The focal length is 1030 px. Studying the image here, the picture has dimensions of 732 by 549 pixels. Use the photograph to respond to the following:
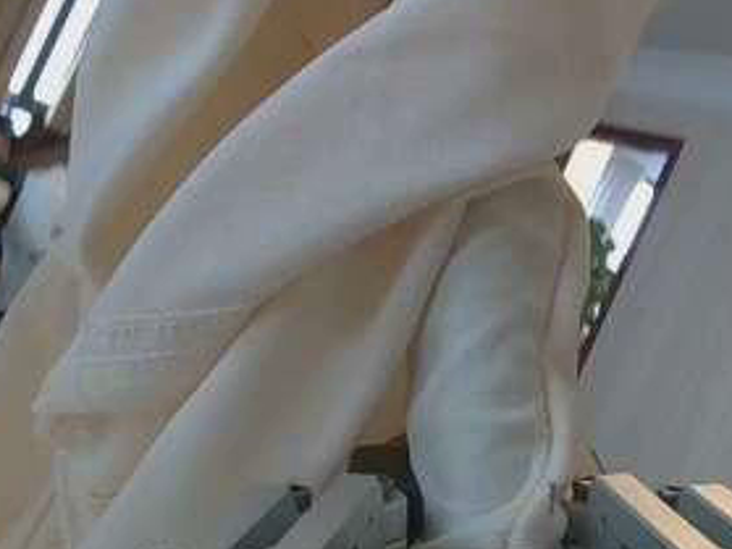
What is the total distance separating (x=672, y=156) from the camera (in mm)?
4710

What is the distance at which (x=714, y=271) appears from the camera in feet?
14.07

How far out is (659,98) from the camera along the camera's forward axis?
16.009 ft

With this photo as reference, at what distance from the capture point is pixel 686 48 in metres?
4.63
